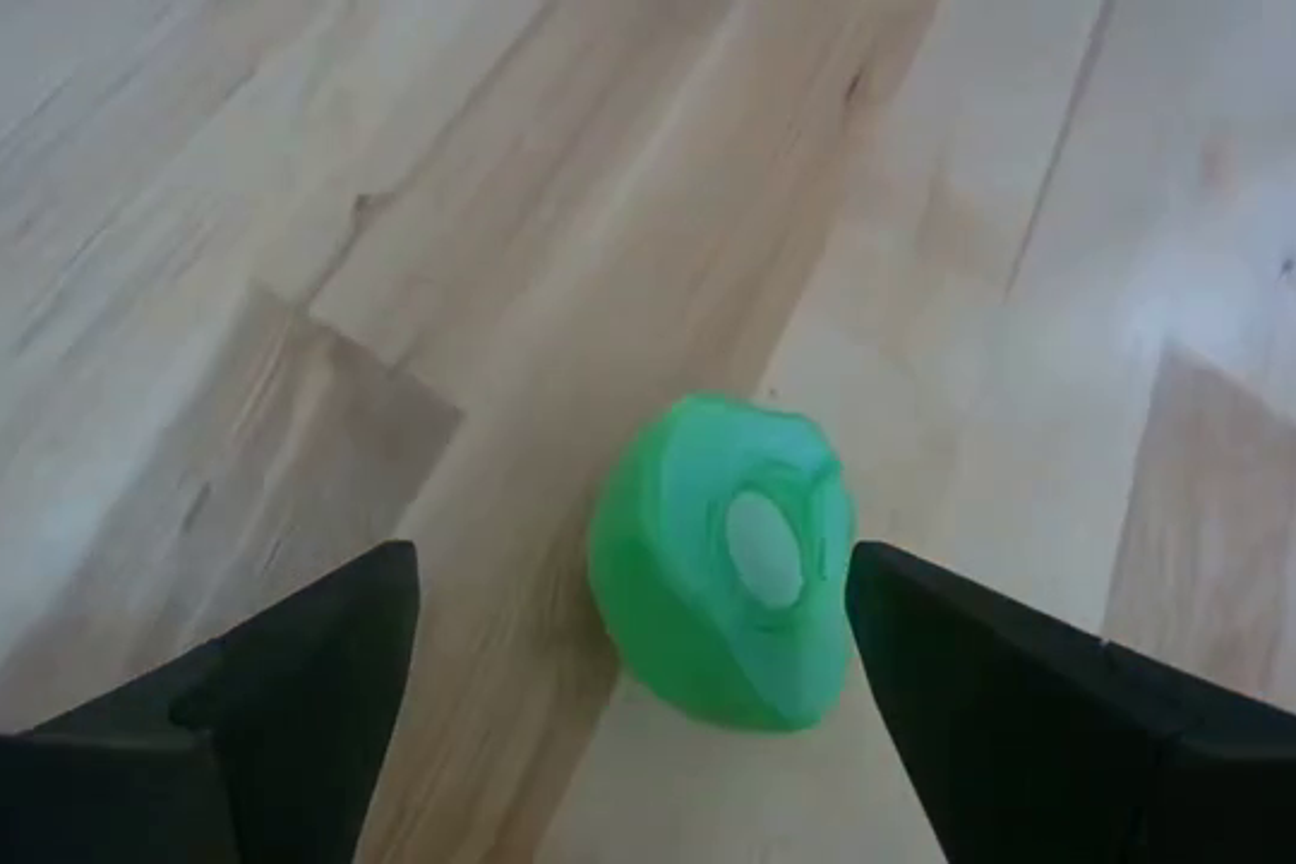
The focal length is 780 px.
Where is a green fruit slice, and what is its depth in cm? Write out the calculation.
Pixel: (728, 565)
Edges: (715, 722), (723, 396)
Span in pixels = √((723 − 715)² + (722 − 396)²) = 326 px
Actual span ≈ 5.2 cm
Distance = focal length × actual span / span in pixels = 780 × 5.2 / 326 = 12.4 cm
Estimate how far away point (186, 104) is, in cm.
13.4
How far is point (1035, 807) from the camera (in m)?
0.070
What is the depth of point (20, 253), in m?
0.120
